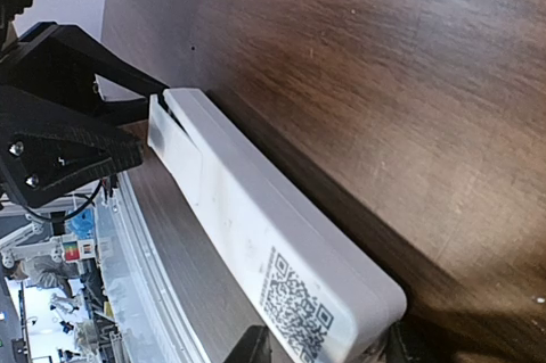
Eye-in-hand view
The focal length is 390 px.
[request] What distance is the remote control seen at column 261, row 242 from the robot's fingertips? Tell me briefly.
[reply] The remote control seen at column 261, row 242 sits 34 mm from the gripper's fingertips.
